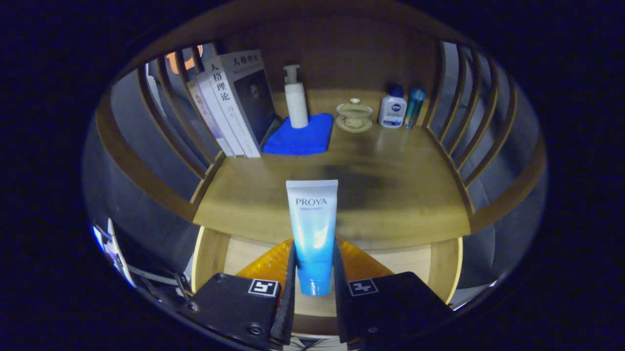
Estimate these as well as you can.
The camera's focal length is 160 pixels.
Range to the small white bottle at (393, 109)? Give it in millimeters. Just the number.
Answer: 294
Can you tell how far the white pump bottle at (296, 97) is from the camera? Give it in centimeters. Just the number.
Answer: 29.5
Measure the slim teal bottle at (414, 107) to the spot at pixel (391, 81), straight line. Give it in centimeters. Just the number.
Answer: 9.1
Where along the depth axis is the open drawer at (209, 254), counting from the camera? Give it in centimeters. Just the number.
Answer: 22.8
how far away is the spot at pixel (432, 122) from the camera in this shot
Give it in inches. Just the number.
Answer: 11.8
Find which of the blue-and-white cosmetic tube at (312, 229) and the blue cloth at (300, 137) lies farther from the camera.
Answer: blue cloth
